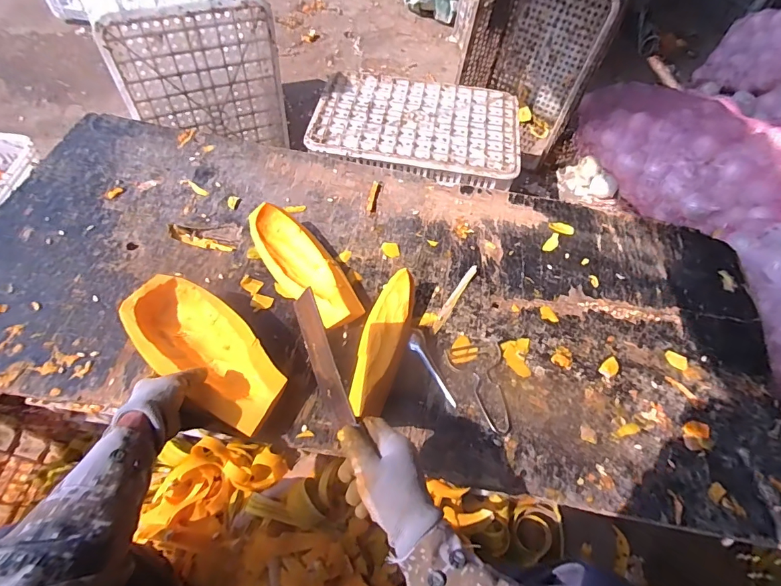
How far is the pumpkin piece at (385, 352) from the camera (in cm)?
65.8
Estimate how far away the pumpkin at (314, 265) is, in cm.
72.4
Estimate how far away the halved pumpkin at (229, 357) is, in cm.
61.8
